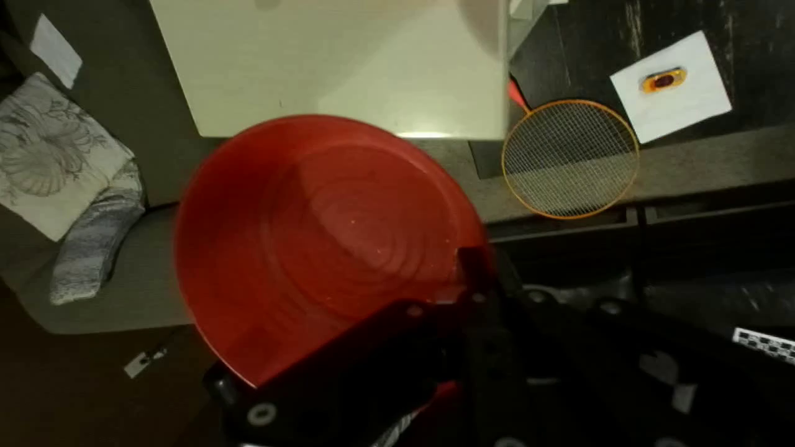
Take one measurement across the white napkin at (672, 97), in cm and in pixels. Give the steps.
True span ≈ 16.2 cm
Edge pixels: (656, 53), (684, 126)
Apparent span = √((684 − 656)² + (126 − 53)²) = 78 px
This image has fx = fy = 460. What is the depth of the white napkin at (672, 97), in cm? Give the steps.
Distance from the camera = focal length × true span / apparent span = 460 × 16.2 / 78 = 95.5 cm
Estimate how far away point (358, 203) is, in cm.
20.4
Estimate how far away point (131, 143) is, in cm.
151.8
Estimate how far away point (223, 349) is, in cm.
18.8
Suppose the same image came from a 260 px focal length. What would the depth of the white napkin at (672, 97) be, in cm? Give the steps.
Distance from the camera = focal length × true span / apparent span = 260 × 16.2 / 78 = 54.0 cm
